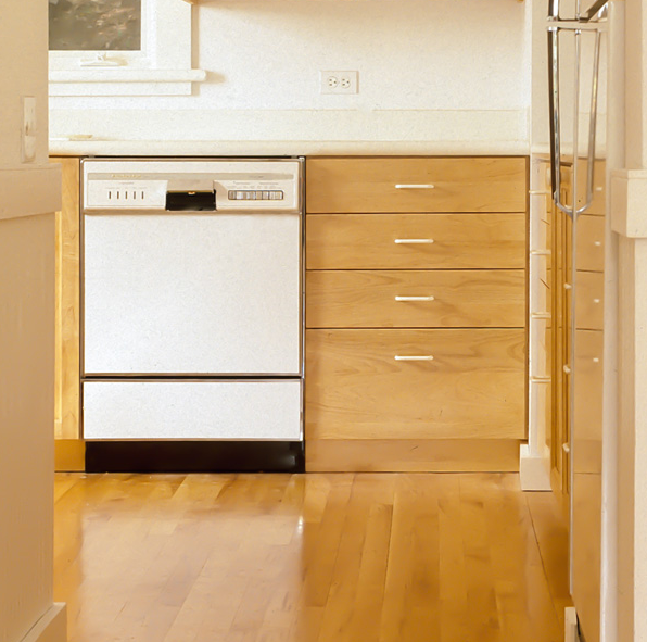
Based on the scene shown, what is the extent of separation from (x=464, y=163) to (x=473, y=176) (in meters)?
0.04

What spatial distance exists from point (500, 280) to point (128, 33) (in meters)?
1.53

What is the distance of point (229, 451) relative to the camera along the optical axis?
4.16 m

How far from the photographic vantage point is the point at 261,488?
4004 millimetres

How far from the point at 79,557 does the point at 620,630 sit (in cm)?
159

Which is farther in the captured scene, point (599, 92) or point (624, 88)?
point (599, 92)

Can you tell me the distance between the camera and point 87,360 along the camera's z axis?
4.14 metres

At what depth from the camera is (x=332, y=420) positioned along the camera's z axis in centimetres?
414

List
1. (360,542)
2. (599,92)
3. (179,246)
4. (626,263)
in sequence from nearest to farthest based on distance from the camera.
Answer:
(626,263)
(599,92)
(360,542)
(179,246)

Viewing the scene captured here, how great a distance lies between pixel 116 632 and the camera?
283cm

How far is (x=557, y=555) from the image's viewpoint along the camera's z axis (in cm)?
330

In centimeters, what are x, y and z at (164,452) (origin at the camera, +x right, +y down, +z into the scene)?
(-43, 36, 418)

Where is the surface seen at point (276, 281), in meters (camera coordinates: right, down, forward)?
(-0.13, -0.11, 4.08)

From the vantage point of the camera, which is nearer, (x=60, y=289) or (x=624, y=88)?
(x=624, y=88)

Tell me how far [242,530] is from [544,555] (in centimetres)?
72

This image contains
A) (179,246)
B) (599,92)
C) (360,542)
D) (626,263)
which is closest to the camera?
(626,263)

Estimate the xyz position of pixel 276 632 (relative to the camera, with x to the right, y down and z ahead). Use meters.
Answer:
(-0.08, 0.56, 2.80)

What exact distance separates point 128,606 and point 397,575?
0.57 metres

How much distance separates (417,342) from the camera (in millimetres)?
4117

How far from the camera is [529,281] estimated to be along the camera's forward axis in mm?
4066

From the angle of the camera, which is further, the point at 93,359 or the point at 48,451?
the point at 93,359

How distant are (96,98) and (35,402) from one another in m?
2.31

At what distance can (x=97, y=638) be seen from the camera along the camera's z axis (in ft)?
9.20
